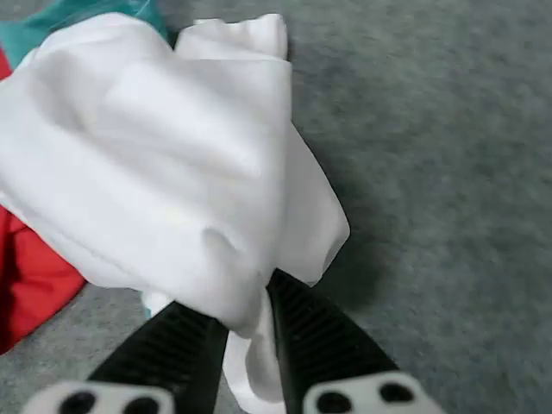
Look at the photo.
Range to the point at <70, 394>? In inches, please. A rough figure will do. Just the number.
3
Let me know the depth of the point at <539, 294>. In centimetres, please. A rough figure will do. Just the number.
27
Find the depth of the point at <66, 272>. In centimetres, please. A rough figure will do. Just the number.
29
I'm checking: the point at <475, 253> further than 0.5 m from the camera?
no
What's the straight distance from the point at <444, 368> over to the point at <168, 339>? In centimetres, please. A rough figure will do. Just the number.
24
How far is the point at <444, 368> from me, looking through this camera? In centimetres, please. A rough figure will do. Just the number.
27
